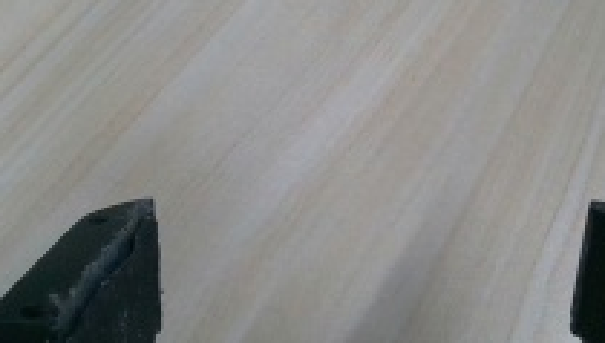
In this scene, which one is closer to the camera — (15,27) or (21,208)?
(21,208)

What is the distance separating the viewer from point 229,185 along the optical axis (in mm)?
154

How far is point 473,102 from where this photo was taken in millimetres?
175

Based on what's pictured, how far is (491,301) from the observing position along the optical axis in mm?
145

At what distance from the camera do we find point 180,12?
179 mm

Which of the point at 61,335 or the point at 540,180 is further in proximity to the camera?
the point at 540,180

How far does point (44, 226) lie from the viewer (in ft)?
0.471

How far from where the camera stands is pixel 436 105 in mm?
173

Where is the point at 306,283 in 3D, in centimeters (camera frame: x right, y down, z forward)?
(0.1, 2.6, 14.3)

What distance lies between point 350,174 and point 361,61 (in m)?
0.037

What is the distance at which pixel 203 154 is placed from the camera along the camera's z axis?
15.7 cm

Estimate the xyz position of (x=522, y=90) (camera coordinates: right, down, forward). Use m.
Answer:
(0.063, -0.023, 0.179)

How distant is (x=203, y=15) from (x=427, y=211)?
0.275 ft

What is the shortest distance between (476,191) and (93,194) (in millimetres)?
95

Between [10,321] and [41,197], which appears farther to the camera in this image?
[41,197]

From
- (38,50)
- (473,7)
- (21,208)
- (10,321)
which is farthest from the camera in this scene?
(473,7)

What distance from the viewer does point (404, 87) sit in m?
0.175

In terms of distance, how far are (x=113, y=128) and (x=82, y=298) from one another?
9.1 centimetres

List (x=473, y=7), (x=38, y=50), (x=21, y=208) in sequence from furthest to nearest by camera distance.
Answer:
(x=473, y=7) > (x=38, y=50) > (x=21, y=208)

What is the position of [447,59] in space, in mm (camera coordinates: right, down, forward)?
(42, -32, 182)

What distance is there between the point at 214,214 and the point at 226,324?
2.7cm

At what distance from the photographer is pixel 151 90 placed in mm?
165
